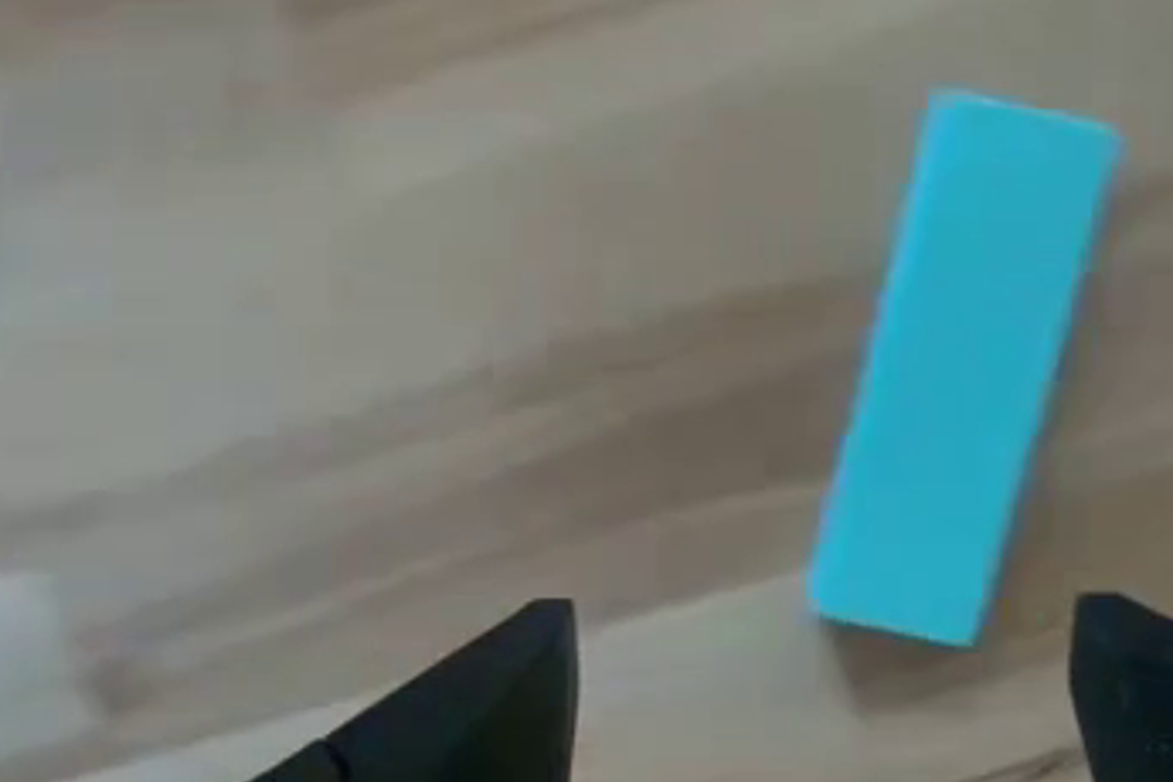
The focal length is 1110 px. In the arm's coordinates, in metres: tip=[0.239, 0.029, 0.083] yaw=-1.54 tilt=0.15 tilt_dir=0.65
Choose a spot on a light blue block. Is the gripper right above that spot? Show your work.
Light blue block: pixel (1008, 188)
Going straight down, the gripper lands at: (836, 435)
Error right in the picture ~ 0.027 m
Error up in the picture ~ 0.042 m
Picture right, in the arm's axes = (cos(yaw), sin(yaw)) = (cos(-1.54), sin(-1.54)) = (0.031, -1.000)
Picture up, in the arm's axes = (-sin(yaw), cos(yaw)) = (1.000, 0.031)
Move = error right * picture right + error up * picture up = 0.027 * (0.031, -1.000) + 0.042 * (1.000, 0.031) = (0.043, -0.026) m
Target = tip + move = (0.239, 0.029) + (0.043, -0.026) = (0.282, 0.003) m
Distance to move = sqrt(0.043**2 + (-0.026)**2) = 0.050 m
Lined up (within 0.02 m)? 0.050 >= 0.02, so no
